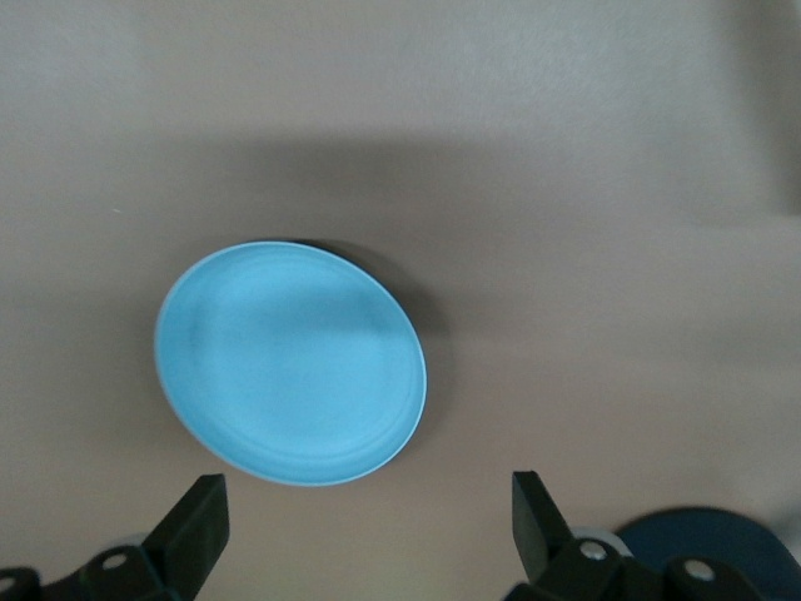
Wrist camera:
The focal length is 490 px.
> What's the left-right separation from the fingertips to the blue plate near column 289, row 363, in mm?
75 millimetres left
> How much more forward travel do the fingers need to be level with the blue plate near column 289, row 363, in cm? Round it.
21 centimetres
